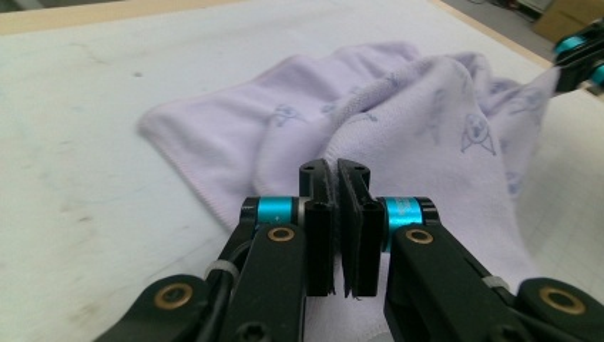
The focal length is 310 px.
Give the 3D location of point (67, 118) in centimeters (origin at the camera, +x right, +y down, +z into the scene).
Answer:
(-17.0, -3.8, 22.3)

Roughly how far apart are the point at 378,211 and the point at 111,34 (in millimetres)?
332

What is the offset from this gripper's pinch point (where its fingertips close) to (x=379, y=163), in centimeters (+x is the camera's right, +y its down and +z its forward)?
(2.9, -1.1, 3.9)

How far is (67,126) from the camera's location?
0.218 metres

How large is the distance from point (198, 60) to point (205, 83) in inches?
1.45

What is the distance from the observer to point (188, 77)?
11.04 inches

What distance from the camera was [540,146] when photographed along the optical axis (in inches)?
13.17

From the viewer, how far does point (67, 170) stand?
197 millimetres

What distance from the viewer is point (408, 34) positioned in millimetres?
448

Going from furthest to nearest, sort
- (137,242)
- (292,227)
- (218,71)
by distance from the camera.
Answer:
(218,71) > (137,242) > (292,227)

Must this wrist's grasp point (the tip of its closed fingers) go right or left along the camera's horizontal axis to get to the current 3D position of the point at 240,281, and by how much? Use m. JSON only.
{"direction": "left", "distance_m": 0.021}

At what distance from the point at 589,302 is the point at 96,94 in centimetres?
29.8

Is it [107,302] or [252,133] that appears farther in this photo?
[252,133]

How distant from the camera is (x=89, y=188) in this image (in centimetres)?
19.2

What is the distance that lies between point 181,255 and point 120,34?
24.5 centimetres

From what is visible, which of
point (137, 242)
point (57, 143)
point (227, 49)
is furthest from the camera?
point (227, 49)

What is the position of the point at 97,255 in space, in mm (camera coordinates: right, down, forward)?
(-112, 46, 168)

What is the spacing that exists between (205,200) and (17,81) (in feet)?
0.589

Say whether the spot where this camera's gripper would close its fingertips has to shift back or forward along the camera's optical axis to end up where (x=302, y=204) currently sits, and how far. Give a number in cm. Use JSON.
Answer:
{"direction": "back", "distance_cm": 2.7}

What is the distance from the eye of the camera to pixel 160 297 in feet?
0.183

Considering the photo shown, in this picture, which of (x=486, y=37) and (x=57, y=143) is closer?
(x=57, y=143)

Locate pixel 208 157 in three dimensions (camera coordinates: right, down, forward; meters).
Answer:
(-0.069, -0.010, 0.227)

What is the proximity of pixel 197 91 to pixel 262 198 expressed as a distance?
0.214 metres

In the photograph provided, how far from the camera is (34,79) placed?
0.241 m

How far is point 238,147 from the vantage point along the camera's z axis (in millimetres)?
239

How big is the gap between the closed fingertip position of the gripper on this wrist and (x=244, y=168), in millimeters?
126
